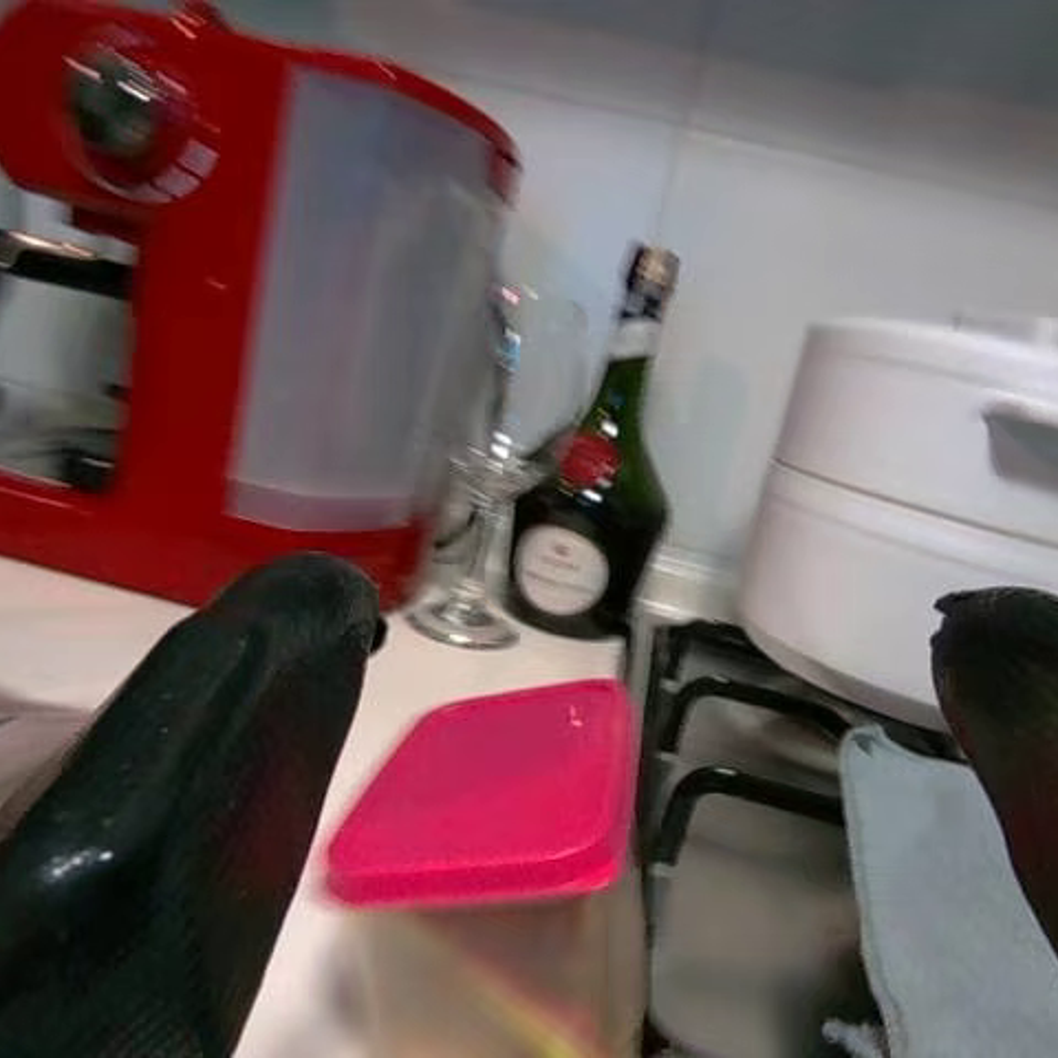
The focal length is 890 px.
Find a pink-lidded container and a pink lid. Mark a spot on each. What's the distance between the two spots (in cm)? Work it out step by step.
Pink-lidded container: at (481, 858), depth ≈ 17.3 cm
Pink lid: at (499, 803), depth ≈ 19.4 cm
Offset in the image plane ≈ 0.4 cm
Depth offset = 19.4 - 17.3 = 2.1 cm
Straight-line distance = √(offset in the image plane² + depth offset²) = √(0.4² + 2.1²) = 2.1 cm
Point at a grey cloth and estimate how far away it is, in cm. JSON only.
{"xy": [970, 981], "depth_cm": 21.7}
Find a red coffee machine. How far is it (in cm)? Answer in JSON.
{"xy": [309, 199], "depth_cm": 42.5}
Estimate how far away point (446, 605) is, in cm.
52.0
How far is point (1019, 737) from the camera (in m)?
0.09
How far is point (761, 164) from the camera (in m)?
0.62
